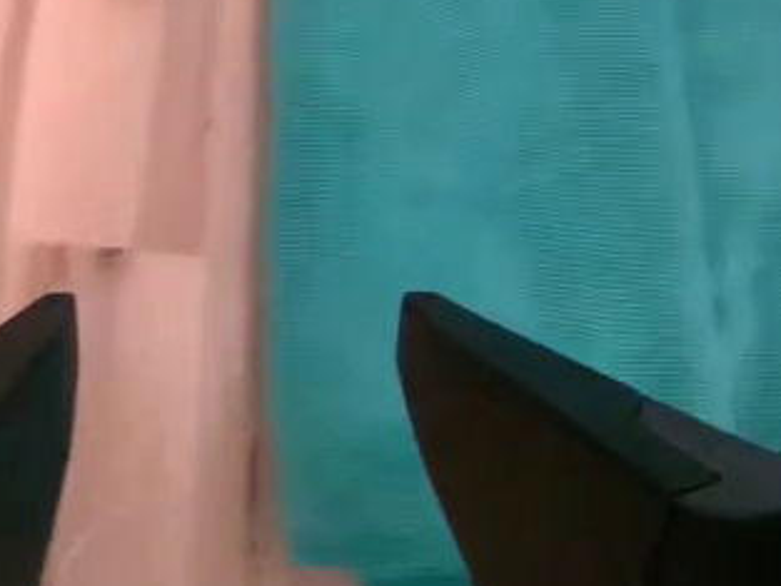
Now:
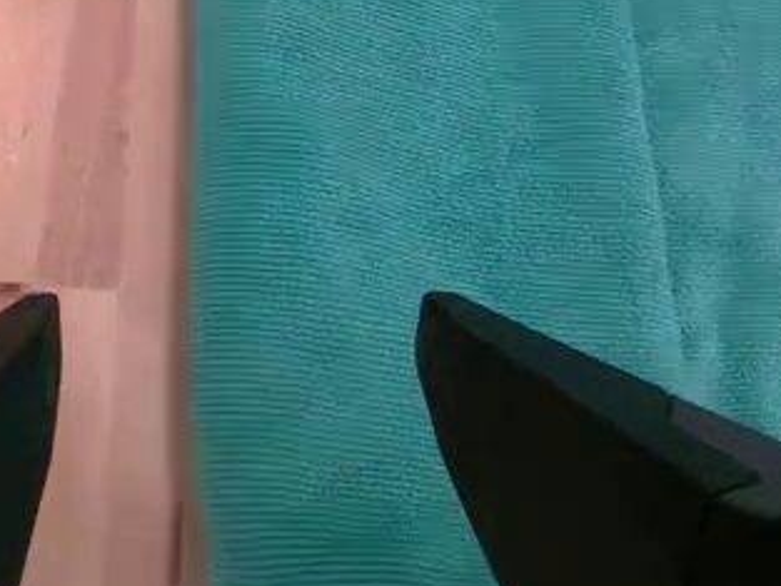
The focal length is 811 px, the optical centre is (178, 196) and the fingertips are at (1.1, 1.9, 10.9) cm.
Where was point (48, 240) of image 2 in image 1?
[144, 213]
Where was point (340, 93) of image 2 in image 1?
[397, 91]
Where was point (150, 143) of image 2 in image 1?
[232, 131]
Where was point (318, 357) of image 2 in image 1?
[371, 320]
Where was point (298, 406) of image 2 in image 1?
[349, 364]
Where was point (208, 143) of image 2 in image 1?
[278, 136]
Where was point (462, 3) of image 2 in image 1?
[513, 8]
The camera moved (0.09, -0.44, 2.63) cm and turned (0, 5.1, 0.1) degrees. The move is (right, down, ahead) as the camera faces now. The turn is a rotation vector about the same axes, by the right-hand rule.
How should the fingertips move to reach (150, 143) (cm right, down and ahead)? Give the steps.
In image 1: (232, 131)
Lens distortion: small, but the shift is too small to rely on once the turn is undone
Depth by eye ≈ 17.2 cm
Right of the camera = (x − centre x) × depth / focal length = (150 − 178) × 17.2 / 811 = -0.6 cm
Down from the camera = (y − centre y) × depth / focal length = (143 − 196) × 17.2 / 811 = -1.1 cm
From the fingertips = (right, down, depth) − fingertips = (-0.6, -1.1, 17.2) − (1.1, 1.9, 10.9) = (-1.7, -3.0, 6.3) cm
Would closing now pinch that exact spot? no
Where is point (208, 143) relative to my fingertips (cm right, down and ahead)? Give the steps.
In image 1: (278, 136)
Lens distortion: small, but the shift is too small to rely on once the turn is undone
Depth by eye ≈ 16.9 cm
Right of the camera = (x − centre x) × depth / focal length = (208 − 178) × 16.9 / 811 = 0.6 cm
Down from the camera = (y − centre y) × depth / focal length = (143 − 196) × 16.9 / 811 = -1.1 cm
From the fingertips = (right, down, depth) − fingertips = (0.6, -1.1, 16.9) − (1.1, 1.9, 10.9) = (-0.5, -3.0, 6.0) cm
Would closing now pinch that exact spot? no
